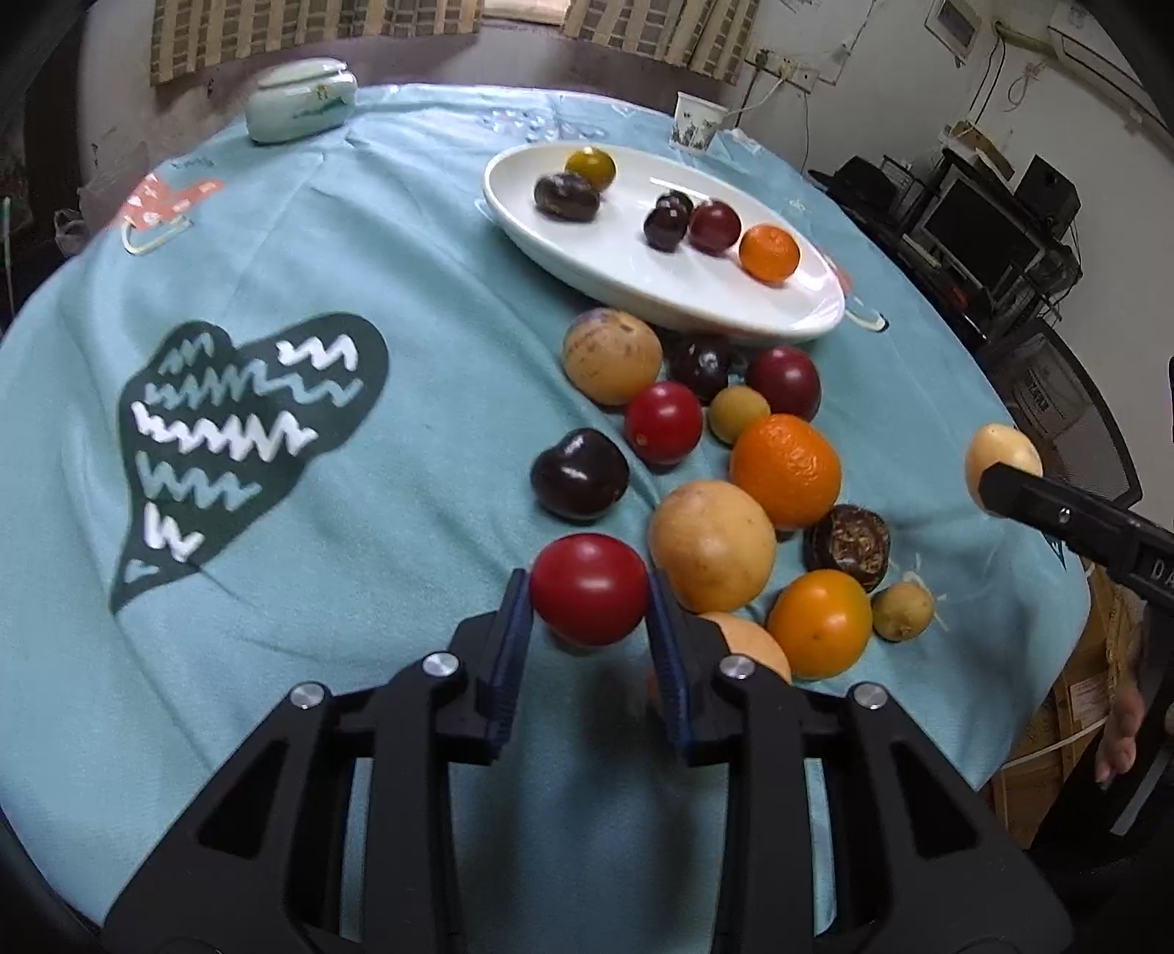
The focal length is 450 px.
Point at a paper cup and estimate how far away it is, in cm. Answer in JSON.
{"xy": [698, 117], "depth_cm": 45.3}
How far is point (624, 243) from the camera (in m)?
0.270
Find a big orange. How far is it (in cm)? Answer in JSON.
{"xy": [780, 461], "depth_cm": 15.1}
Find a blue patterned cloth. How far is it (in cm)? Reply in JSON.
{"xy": [271, 432], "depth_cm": 14.3}
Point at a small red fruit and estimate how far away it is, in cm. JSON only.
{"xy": [662, 422], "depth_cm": 16.4}
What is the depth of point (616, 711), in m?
0.122
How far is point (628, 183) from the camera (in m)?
0.326
